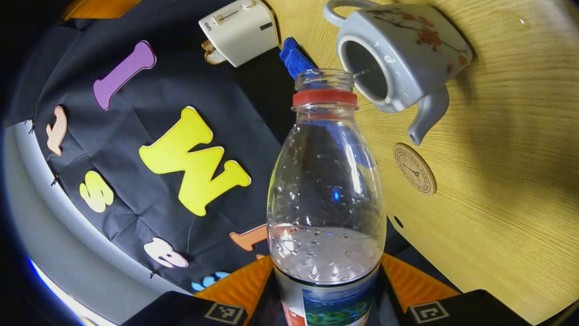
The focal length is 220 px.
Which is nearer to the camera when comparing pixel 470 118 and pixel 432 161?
pixel 470 118

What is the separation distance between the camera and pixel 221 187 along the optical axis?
0.69m

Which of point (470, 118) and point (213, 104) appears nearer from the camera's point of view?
point (470, 118)

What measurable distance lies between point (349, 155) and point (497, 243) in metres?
0.24

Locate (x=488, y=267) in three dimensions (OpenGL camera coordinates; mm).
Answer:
(279, -179, -166)

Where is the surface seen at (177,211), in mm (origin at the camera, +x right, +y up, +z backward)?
(-450, -210, -735)

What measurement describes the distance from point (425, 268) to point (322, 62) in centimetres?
86.4

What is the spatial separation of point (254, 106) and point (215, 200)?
1.254ft

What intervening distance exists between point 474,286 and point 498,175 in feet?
1.15

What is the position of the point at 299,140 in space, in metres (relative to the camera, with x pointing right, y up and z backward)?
(0.004, 0.011, -0.090)

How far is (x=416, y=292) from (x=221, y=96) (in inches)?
26.18

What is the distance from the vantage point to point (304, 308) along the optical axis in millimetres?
86

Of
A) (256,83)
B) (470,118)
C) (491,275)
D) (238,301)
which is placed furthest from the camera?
(256,83)

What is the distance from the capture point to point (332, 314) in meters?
0.08

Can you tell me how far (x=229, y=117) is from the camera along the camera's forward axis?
0.62 m

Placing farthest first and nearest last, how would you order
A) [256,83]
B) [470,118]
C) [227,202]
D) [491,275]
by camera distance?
[227,202]
[256,83]
[491,275]
[470,118]

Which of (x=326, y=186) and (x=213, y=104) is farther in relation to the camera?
(x=213, y=104)

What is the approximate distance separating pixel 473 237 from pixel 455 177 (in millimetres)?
119

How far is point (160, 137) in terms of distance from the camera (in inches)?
25.00

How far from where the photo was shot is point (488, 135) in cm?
10.0

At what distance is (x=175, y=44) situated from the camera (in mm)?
524

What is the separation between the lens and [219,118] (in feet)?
2.02

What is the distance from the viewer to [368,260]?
0.08 m
